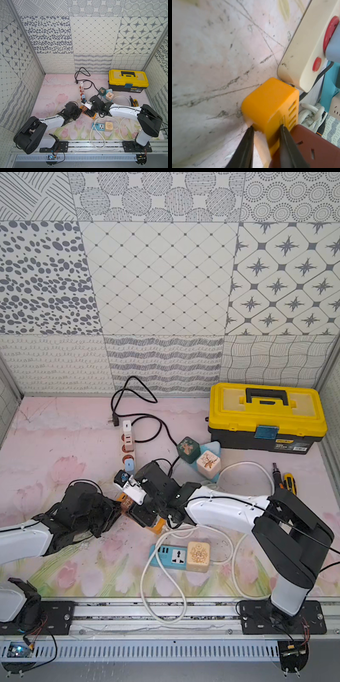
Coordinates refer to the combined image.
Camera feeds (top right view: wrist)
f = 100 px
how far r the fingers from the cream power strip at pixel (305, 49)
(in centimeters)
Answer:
8.6
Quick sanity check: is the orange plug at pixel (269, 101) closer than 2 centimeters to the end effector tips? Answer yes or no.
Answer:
no
